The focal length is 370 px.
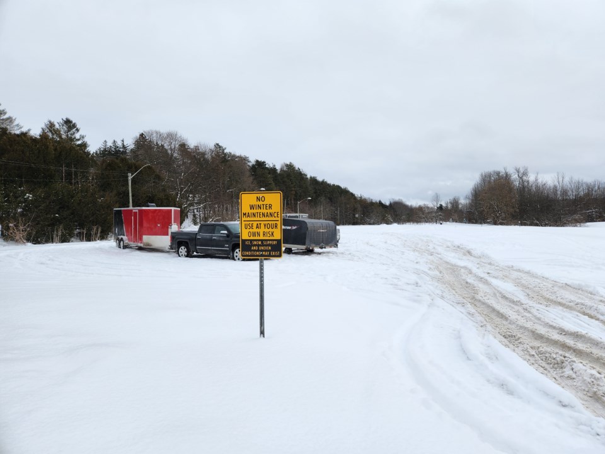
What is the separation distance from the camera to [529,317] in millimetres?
7352

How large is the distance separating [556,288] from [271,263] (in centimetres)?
994

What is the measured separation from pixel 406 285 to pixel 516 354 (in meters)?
5.59

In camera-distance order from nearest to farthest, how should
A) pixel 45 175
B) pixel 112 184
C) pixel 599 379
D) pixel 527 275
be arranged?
pixel 599 379 → pixel 527 275 → pixel 45 175 → pixel 112 184

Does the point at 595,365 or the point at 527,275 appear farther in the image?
the point at 527,275

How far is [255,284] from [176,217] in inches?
472

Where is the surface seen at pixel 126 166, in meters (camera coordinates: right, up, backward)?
(-20.49, 7.02, -43.62)

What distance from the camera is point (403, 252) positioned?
20.6m

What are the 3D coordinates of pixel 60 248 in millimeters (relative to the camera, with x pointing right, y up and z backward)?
(-14691, -1322, -22719)

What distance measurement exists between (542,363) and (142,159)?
59.8 metres

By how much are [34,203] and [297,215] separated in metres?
20.8

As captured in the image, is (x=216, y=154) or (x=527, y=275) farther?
(x=216, y=154)

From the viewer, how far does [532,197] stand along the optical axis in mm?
70875

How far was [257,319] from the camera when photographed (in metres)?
6.68

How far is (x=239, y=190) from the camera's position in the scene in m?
61.7

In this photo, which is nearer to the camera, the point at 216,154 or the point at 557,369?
the point at 557,369

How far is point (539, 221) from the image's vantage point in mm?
63469

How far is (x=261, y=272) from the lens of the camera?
5625 mm

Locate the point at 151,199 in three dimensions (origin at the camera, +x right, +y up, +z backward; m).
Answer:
(-18.48, 3.36, -45.75)

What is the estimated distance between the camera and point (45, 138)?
33625 millimetres

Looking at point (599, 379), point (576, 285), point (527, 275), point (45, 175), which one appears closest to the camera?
point (599, 379)

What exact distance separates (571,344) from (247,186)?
2332 inches

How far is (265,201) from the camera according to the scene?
5.56 meters
